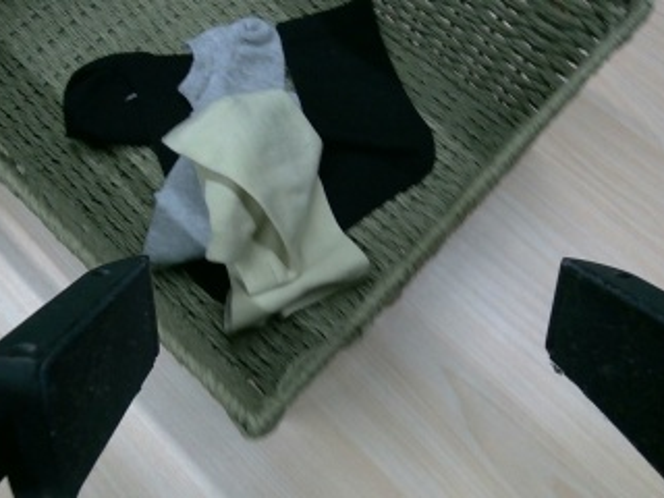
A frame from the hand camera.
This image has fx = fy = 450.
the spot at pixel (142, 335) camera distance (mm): 85
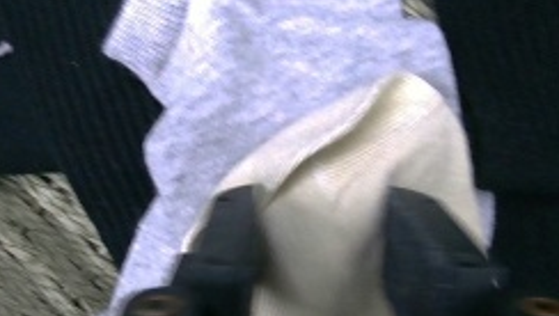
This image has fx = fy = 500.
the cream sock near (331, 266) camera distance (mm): 91
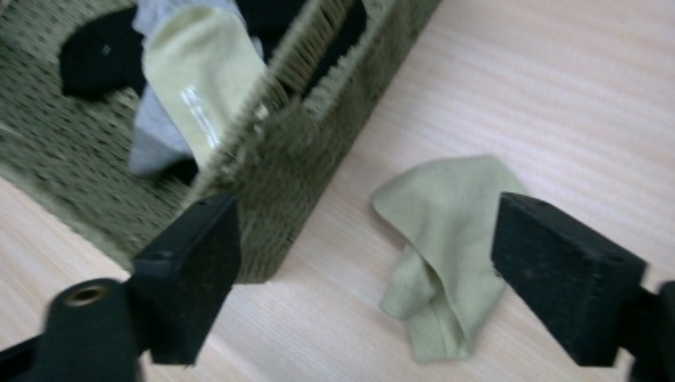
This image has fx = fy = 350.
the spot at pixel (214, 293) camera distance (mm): 78
